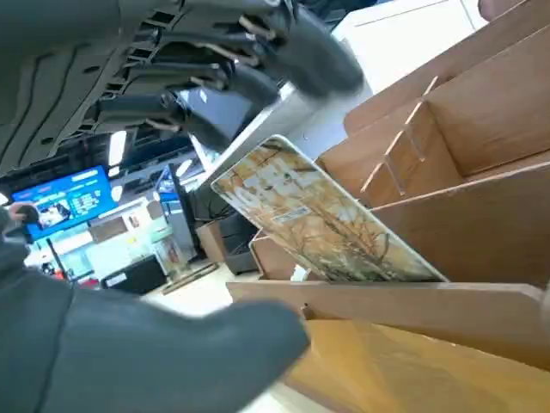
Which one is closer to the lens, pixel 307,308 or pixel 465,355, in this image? Pixel 465,355.
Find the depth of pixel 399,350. Approx. 0.114 m.
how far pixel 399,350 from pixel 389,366 Approx. 0.012 m.
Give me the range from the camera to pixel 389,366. Approx. 0.122 m.
